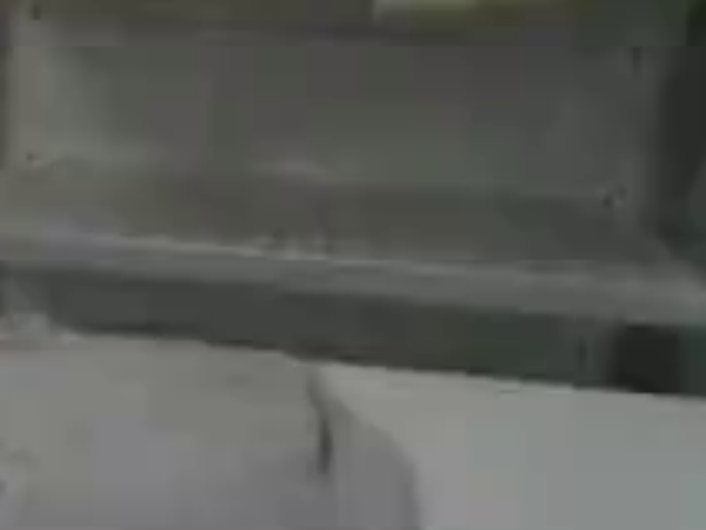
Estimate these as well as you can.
Compute the depth of the point at (521, 375) in camera coordinates.
Options: 1.61 m | 0.84 m | 3.11 m | 0.43 m
1.61 m

For this image, is the point at (364, 511) less than 0.3 m away from the camera?
Options: Yes | No
No

I need to know which is nearer the camera, the point at (288, 268) or the point at (91, 15).
Options: the point at (288, 268) | the point at (91, 15)
the point at (288, 268)

Depth to the point at (108, 88), please.
Options: 3.11 m | 0.76 m | 1.54 m
1.54 m

How far does the point at (617, 515) lie from the point of view of this shot?
Options: 2.29 m | 0.54 m | 4.75 m | 1.11 m
0.54 m

Need depth of the point at (684, 51) from the camera.
Options: 0.79 m | 1.54 m
1.54 m

dist the point at (364, 511) to the point at (521, 375)?
Options: 1.14 m | 0.56 m | 0.13 m | 0.27 m
1.14 m

